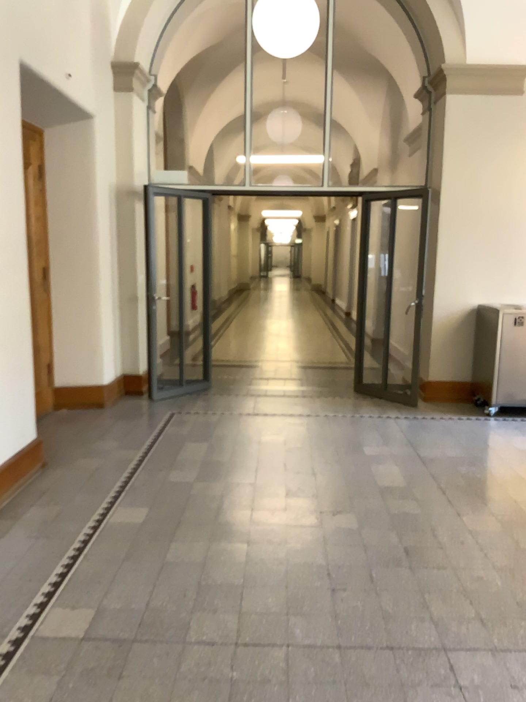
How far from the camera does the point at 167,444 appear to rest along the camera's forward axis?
4598mm

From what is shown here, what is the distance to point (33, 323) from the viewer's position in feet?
15.2

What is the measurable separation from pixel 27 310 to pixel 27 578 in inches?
71.7

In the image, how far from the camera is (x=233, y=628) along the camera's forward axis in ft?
7.77

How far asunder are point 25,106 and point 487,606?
4258 mm

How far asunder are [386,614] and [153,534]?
130 cm

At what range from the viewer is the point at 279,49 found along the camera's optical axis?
4258 mm

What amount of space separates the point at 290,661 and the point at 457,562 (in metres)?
1.11

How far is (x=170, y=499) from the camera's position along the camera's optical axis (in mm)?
3598

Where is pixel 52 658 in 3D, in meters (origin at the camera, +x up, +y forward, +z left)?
(-1.16, 2.18, 0.78)

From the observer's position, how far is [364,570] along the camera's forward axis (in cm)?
280

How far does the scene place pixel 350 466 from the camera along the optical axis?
4.17m

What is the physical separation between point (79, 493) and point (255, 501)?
109 cm

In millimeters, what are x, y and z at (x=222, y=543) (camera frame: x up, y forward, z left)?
(-1037, 3062, 208)

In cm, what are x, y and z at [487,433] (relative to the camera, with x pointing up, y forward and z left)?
(-74, 486, -186)

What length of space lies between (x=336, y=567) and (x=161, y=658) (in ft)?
3.19

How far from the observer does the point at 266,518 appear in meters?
3.35

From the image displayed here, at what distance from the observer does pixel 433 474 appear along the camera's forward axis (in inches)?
158
